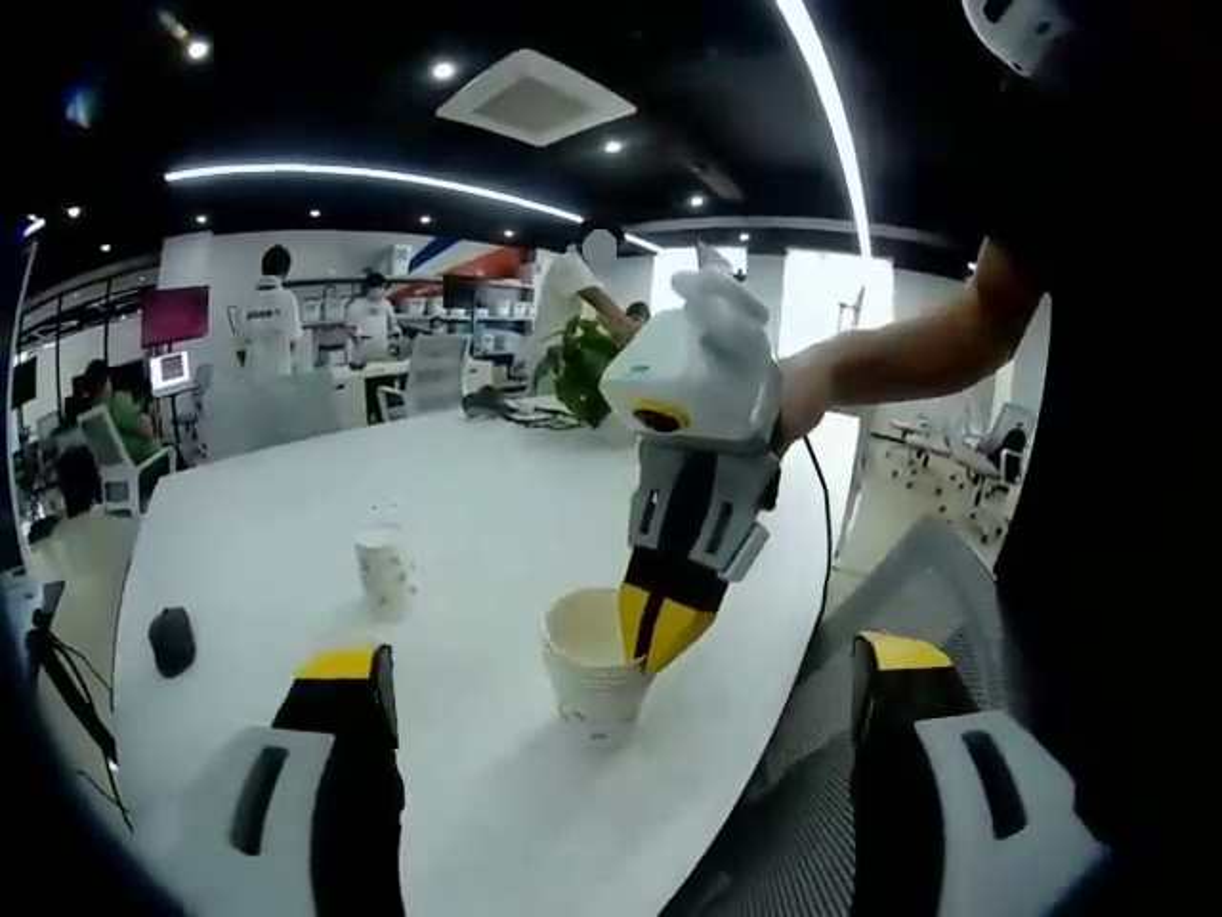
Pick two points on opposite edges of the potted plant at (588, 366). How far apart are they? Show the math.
True size: about 20.3 cm
Edges: (559, 401), (612, 338)
Size in the image = sqrt((612 - 559)^2 + (401 - 338)^2) = 82 px
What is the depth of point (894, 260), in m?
4.28
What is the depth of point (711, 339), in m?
0.16
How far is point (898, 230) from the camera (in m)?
3.54
